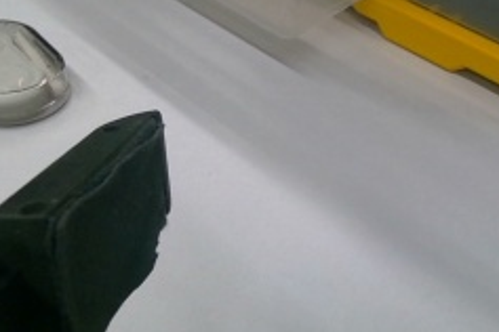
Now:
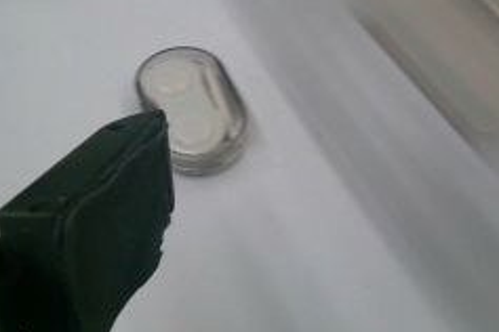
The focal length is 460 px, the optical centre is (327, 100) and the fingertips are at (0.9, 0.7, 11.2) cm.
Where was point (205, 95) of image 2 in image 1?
[17, 54]
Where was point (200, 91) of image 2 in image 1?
[12, 51]
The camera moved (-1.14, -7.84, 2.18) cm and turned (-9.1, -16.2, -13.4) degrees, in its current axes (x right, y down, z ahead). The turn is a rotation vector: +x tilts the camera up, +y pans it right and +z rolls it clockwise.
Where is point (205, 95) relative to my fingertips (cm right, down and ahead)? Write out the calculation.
In image 1: (17, 54)
Lens distortion: small
With the camera's turn undone = (17, 54) rotated by (9.1, 16.2, 13.4) degrees = (196, -61)
Disparity in y = -61 - 95 = -156 px
Pixels from centre = -61 - 100 = -161 px
Depth = (focal length · move down - pixels from centre · move ahead) / disparity = (460 · (-7.84) - (-161) · 2.18) / (-156) = (-3606.4 - (-350.98)) / (-156) = -3255.42 / (-156) = 20.9 cm
Right of the camera = (x - centre x) · depth / focal length = (205 - 327) · 20.9 / 460 = -5.5 cm
Down from the camera = (y - centre y) · depth / focal length = (95 - 100) · 20.9 / 460 = -0.2 cm
Offset = (right, down, depth) - fingertips = (-5.5, -0.2, 20.9) - (0.9, 0.7, 11.2) = (-6.4, -0.9, 9.7) cm
Is that point where the fingertips would close? no
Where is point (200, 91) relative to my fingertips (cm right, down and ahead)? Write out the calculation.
In image 1: (12, 51)
Lens distortion: small
With the camera's turn undone = (12, 51) rotated by (9.1, 16.2, 13.4) degrees = (192, -65)
Disparity in y = -65 - 91 = -156 px
Pixels from centre = -65 - 100 = -165 px
Depth = (focal length · move down - pixels from centre · move ahead) / disparity = (460 · (-7.84) - (-165) · 2.18) / (-156) = (-3606.4 - (-359.7)) / (-156) = -3246.7 / (-156) = 20.8 cm
Right of the camera = (x - centre x) · depth / focal length = (200 - 327) · 20.8 / 460 = -5.7 cm
Down from the camera = (y - centre y) · depth / focal length = (91 - 100) · 20.8 / 460 = -0.4 cm
Offset = (right, down, depth) - fingertips = (-5.7, -0.4, 20.8) - (0.9, 0.7, 11.2) = (-6.6, -1.1, 9.6) cm
Is that point where the fingertips would close? no
